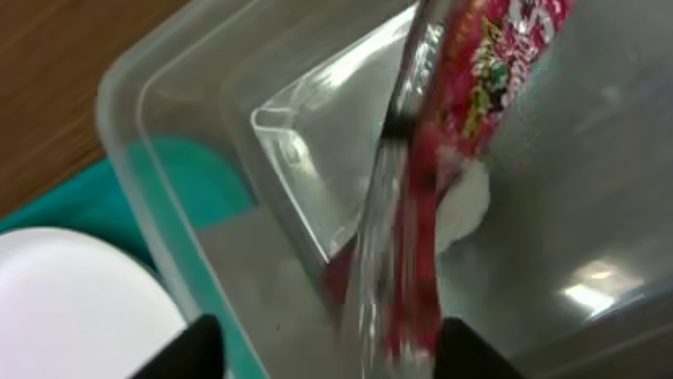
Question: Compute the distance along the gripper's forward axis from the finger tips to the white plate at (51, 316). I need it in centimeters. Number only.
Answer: 15.1

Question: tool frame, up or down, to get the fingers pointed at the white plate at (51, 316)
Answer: down

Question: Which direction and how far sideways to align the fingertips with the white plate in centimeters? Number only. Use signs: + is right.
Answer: -15.2

